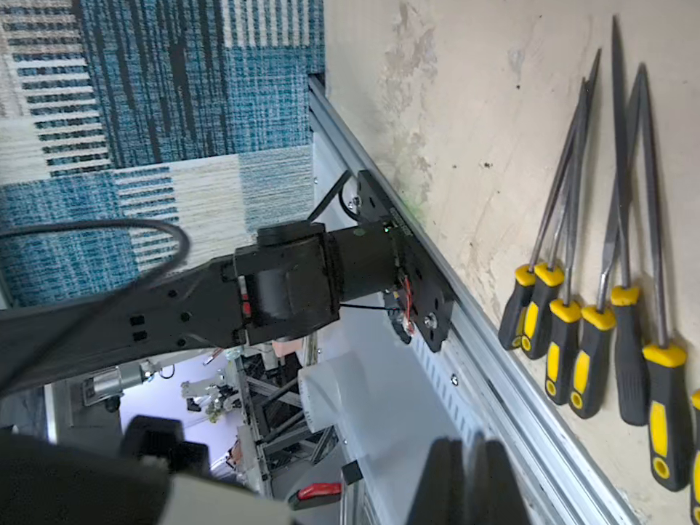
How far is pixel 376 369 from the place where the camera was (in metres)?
0.652

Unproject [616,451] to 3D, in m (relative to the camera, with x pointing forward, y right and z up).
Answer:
(0.257, 0.146, -0.097)

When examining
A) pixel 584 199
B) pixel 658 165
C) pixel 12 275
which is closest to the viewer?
pixel 658 165

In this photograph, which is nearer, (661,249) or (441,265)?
(661,249)

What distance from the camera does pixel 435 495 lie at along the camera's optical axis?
8.2 centimetres

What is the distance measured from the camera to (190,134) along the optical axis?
69.5cm

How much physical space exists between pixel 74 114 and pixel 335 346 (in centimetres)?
46.0

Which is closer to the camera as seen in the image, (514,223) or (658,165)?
(658,165)

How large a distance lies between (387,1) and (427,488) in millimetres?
406

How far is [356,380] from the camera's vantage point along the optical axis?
30.06 inches

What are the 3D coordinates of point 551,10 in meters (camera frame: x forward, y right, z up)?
(0.223, 0.102, 0.120)

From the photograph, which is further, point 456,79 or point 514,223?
point 456,79

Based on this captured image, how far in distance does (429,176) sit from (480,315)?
0.379 feet

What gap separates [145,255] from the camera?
2.569 feet

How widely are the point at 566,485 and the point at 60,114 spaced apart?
636 mm

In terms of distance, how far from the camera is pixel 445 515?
77mm

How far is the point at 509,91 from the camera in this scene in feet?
0.894

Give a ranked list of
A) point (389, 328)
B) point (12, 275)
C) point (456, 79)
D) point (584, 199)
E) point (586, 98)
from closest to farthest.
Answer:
point (586, 98)
point (584, 199)
point (456, 79)
point (389, 328)
point (12, 275)

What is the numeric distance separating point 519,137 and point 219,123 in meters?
0.509

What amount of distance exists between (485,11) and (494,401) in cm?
26.4

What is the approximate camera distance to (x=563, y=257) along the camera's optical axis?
0.260 meters

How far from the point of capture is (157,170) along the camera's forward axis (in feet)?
2.340

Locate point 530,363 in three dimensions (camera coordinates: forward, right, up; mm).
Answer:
(318, 121, -63)
